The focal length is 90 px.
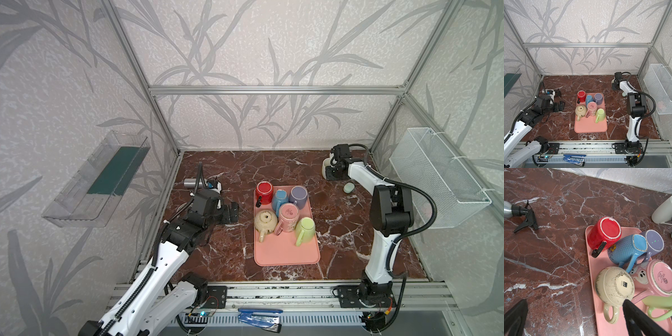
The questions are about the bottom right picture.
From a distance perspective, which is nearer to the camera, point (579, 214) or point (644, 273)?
point (644, 273)

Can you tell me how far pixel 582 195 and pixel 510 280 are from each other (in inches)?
15.95

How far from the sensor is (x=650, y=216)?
528mm

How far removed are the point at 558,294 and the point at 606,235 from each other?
21.3cm

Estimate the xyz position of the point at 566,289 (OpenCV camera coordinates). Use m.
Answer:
(-0.066, 0.107, 0.279)

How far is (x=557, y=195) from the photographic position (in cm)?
37.2

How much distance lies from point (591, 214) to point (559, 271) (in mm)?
256

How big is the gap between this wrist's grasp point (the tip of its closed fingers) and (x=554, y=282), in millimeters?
203

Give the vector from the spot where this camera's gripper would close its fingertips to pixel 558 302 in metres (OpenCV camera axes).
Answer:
(-0.073, 0.085, 0.167)

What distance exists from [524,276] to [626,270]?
11.85 inches

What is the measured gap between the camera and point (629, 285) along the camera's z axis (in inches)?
9.84

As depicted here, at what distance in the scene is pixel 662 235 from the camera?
1.682 feet

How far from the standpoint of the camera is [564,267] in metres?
0.297

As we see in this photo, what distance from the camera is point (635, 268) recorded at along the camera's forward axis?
295 millimetres

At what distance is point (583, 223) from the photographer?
37.3 cm

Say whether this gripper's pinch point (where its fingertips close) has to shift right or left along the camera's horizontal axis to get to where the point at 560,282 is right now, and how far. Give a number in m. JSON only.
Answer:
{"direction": "left", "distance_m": 0.070}

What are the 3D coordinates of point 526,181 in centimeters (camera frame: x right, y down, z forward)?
(-24.4, -25.8, 34.2)

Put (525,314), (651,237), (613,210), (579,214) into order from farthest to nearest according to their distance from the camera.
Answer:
(613,210), (579,214), (651,237), (525,314)

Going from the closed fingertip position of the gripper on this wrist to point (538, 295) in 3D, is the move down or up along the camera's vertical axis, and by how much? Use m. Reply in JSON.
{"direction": "down", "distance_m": 0.063}

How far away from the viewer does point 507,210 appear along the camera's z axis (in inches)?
9.87

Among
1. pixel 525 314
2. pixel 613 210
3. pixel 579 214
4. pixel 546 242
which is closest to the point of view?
pixel 525 314

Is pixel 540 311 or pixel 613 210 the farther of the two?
pixel 613 210

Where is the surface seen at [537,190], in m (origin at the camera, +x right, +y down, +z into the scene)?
(-0.200, -0.227, 0.347)

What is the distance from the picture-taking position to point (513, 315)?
0.067 m

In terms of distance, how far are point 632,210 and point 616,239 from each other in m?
0.289

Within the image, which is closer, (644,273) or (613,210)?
(644,273)

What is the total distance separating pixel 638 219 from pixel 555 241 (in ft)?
1.357
